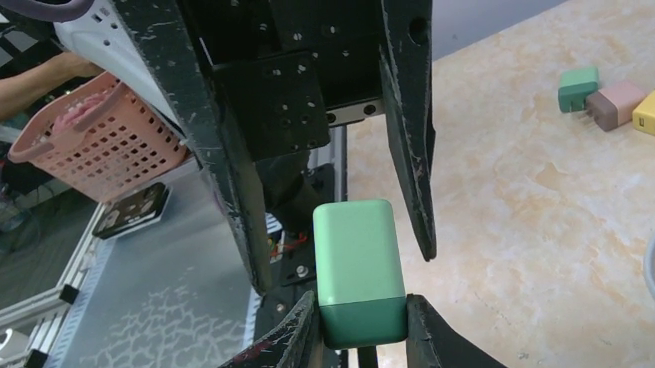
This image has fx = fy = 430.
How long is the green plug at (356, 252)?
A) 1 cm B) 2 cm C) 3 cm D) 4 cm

D

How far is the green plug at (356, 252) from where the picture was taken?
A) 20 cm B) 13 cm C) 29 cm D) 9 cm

B

